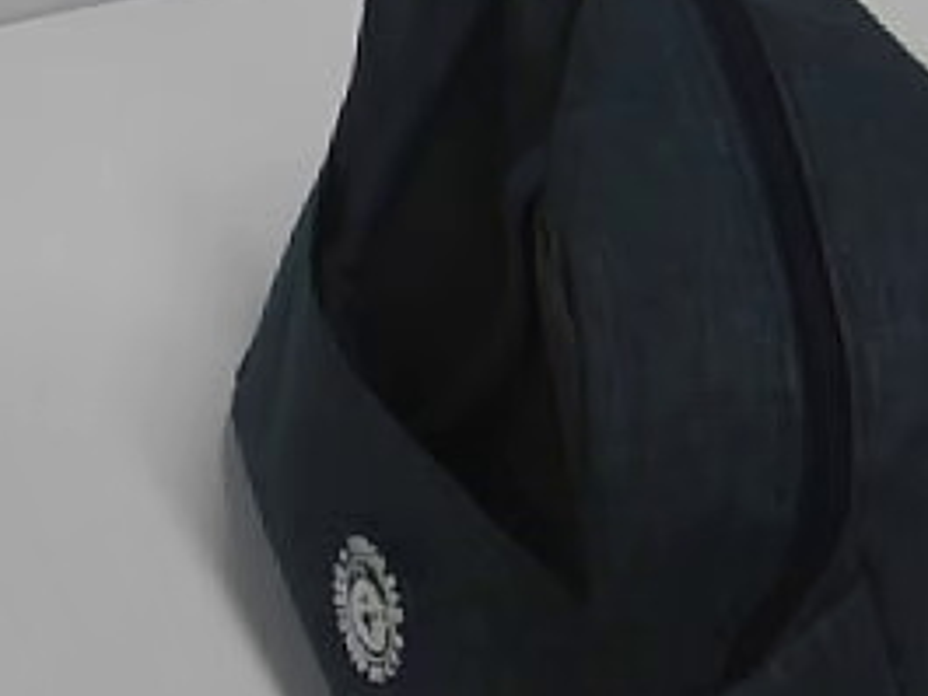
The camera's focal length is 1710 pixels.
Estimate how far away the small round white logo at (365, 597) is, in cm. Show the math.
Physical size ≈ 3.3 cm
Opposite edges: (355, 535), (380, 683)
Size in pixels = √((380 - 355)² + (683 - 535)²) = 150 px
Depth = focal length × physical size / size in pixels = 1710 × 3.3 / 150 = 37.6 cm
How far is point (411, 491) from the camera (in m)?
0.361
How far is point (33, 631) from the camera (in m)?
0.438
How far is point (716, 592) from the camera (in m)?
0.328
